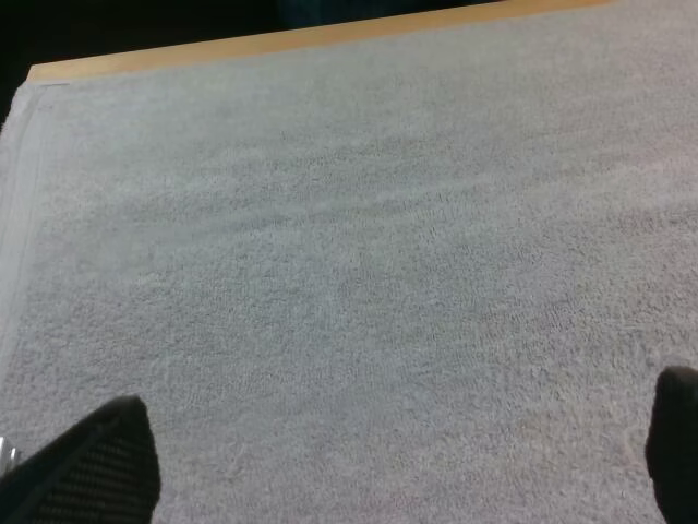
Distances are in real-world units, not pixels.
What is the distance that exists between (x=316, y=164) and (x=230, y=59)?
203 millimetres

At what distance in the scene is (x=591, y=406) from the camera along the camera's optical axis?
13.27 inches

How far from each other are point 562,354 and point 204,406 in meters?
0.196

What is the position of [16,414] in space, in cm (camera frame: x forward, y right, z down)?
(37.0, -19.2, 7.8)

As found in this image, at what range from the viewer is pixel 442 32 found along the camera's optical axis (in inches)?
25.40

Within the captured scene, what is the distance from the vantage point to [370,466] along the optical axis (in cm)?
32.6

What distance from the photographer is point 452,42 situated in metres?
0.630

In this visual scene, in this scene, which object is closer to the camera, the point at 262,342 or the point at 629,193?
the point at 262,342

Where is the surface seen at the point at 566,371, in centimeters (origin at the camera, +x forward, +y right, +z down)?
(35.4, 10.7, 5.2)

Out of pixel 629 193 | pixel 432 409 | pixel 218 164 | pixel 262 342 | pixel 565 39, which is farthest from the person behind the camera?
pixel 565 39

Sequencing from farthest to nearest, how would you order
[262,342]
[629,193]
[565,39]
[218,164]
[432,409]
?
[565,39] → [218,164] → [629,193] → [262,342] → [432,409]

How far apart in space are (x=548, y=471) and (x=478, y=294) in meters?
0.118

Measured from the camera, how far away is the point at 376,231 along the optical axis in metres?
0.449

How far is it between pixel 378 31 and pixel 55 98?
0.313 m

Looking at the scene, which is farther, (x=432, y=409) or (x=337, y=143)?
(x=337, y=143)

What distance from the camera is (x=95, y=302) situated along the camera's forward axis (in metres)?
0.427

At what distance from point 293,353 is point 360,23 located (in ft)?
1.382

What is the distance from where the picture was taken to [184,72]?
633mm

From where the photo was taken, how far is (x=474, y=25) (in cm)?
64.8

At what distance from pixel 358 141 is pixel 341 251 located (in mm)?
129

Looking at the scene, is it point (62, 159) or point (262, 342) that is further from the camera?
point (62, 159)

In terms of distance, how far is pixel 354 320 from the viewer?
0.394 meters

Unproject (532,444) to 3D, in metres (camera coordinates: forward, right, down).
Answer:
(0.325, 0.082, 0.083)
